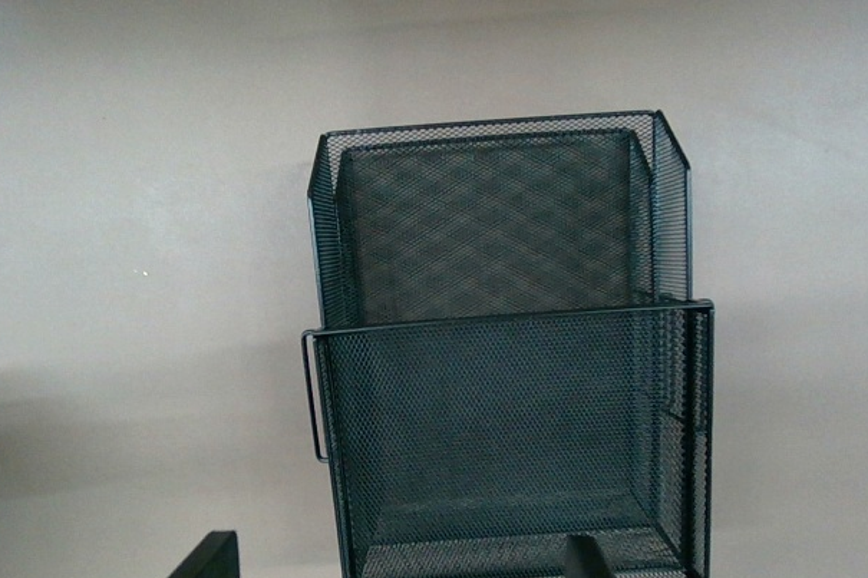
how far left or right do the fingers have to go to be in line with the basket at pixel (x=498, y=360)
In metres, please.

right by 0.062 metres

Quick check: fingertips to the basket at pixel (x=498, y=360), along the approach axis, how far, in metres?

about 0.333 metres

